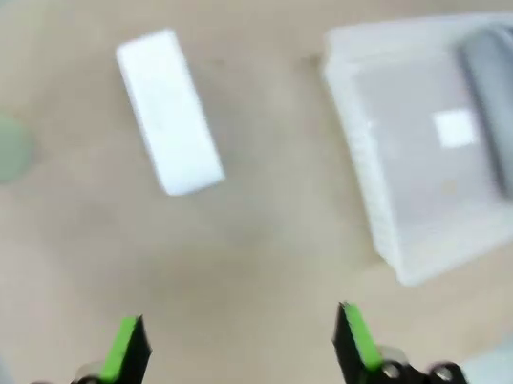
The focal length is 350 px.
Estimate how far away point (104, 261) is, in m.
0.350
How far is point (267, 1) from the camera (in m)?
0.315
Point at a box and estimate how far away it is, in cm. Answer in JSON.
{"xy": [169, 112], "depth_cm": 26.2}
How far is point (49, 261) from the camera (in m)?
0.355
